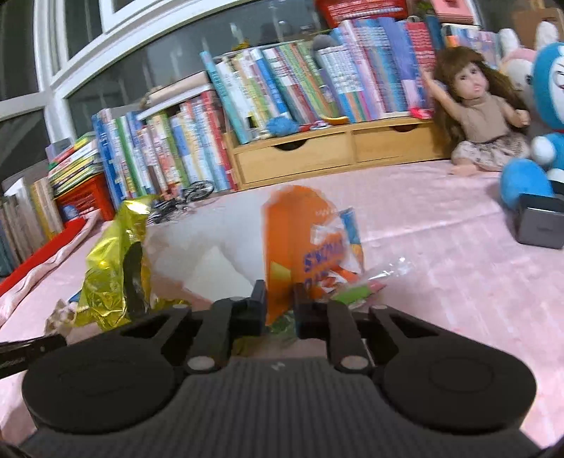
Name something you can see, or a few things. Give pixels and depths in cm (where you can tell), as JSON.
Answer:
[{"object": "gold foil bag", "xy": [113, 253]}, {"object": "doll", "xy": [479, 116], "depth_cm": 32.5}, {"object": "blue plush", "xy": [529, 169]}, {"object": "dark box", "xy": [539, 225]}]

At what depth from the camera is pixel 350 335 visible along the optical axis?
6.9 centimetres

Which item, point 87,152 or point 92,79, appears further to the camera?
point 92,79

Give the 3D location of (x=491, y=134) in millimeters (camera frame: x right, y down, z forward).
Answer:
(365, -159, 323)

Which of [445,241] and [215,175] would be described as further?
[215,175]

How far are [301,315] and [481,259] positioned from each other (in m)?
0.20

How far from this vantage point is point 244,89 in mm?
526

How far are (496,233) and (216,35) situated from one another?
867 mm

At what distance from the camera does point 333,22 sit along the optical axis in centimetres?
44.6

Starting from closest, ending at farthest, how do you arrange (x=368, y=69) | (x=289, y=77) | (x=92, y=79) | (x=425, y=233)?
(x=425, y=233) → (x=368, y=69) → (x=289, y=77) → (x=92, y=79)

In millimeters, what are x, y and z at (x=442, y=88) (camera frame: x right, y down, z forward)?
(284, -240, 347)

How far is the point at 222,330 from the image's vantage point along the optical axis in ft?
0.23

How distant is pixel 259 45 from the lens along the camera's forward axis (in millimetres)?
497

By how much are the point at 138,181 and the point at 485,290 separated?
0.70 m

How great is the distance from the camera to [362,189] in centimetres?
38.6

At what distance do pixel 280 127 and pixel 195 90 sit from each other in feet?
0.69

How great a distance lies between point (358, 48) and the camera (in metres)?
0.43

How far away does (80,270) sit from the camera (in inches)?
14.51
